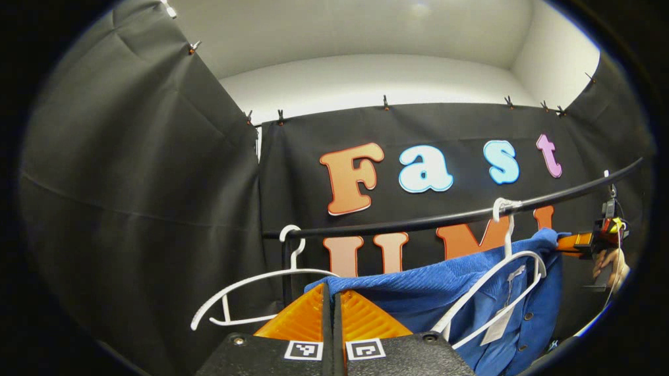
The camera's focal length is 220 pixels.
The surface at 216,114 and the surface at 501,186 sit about 1.239 m from each other.
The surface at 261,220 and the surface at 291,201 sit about 0.176 m from each other.
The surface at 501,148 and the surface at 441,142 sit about 0.308 m from each other.
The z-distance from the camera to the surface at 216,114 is 0.705 m.
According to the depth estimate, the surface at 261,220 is 0.923 m from the camera.
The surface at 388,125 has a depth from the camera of 0.991 m.
